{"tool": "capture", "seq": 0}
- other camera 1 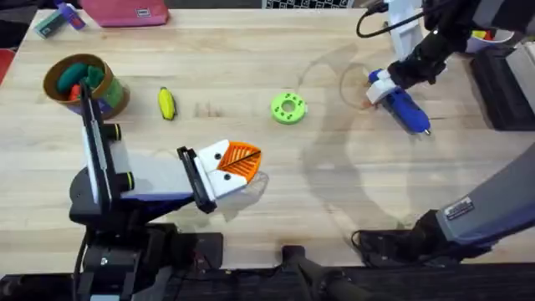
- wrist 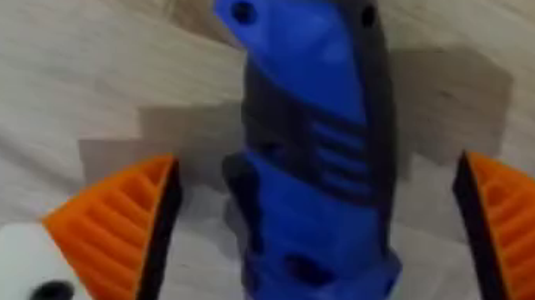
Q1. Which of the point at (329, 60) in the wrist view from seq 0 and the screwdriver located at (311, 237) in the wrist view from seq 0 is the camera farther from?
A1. the screwdriver located at (311, 237) in the wrist view from seq 0

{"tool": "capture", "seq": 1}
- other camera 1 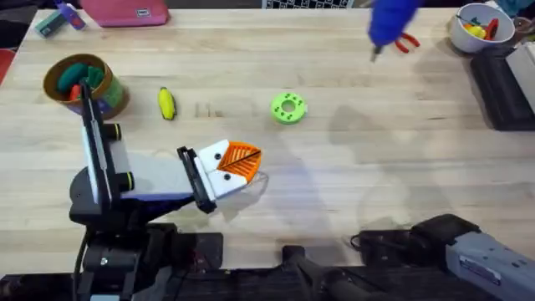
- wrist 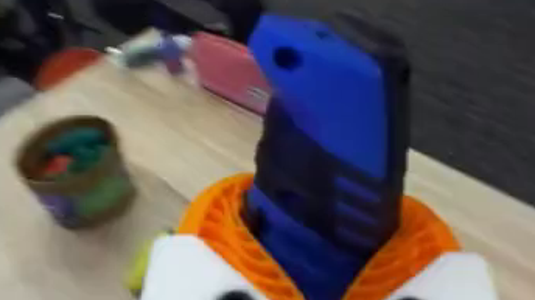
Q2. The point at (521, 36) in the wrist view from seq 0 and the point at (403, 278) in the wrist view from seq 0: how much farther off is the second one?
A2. 5.2 cm

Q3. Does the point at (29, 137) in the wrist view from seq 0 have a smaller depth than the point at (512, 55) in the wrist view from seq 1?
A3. yes

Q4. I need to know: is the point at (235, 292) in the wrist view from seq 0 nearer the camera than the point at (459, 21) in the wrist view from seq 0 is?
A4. no

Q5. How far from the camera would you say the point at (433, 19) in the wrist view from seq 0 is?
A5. 18.3 cm

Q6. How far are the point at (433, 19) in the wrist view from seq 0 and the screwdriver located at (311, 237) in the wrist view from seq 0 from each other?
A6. 8.1 cm

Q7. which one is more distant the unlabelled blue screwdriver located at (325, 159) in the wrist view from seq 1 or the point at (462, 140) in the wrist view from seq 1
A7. the point at (462, 140) in the wrist view from seq 1

